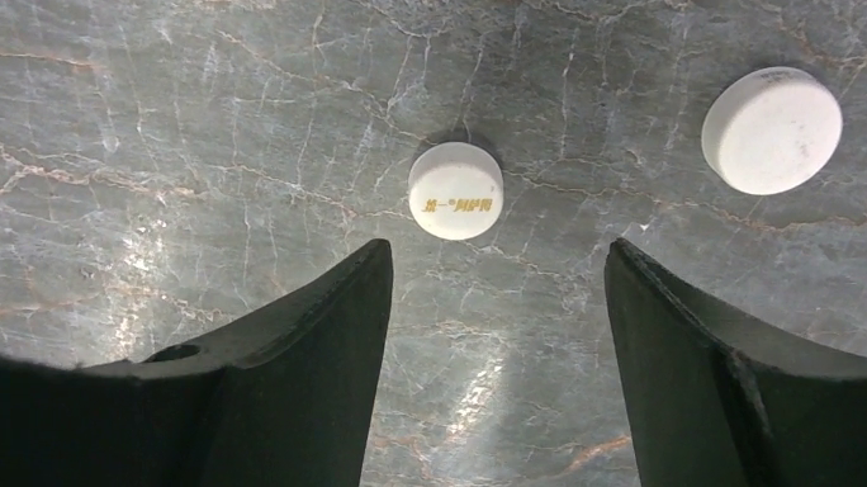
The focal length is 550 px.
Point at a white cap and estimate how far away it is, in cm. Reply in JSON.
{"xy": [773, 121], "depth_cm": 16.1}
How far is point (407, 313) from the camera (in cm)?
20.8
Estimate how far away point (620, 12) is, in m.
0.15
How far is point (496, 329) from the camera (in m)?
0.21
